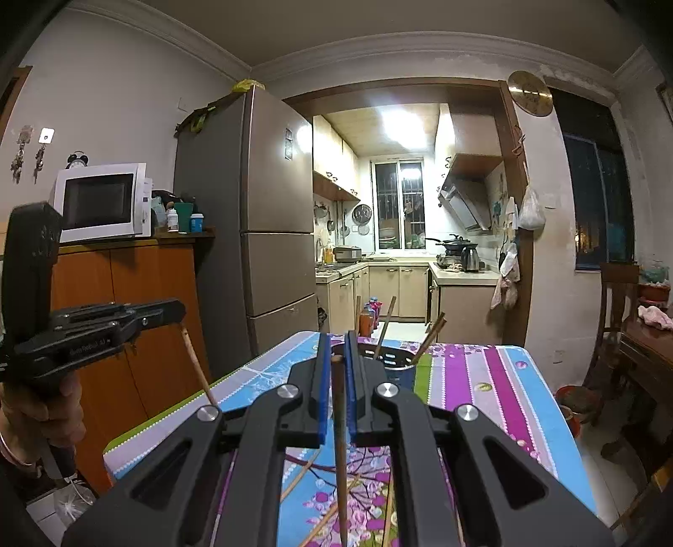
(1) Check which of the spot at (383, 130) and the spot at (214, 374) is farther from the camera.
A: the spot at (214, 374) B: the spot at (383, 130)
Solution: B
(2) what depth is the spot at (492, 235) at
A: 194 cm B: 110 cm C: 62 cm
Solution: A
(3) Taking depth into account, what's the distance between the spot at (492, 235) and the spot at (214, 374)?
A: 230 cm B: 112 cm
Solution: A
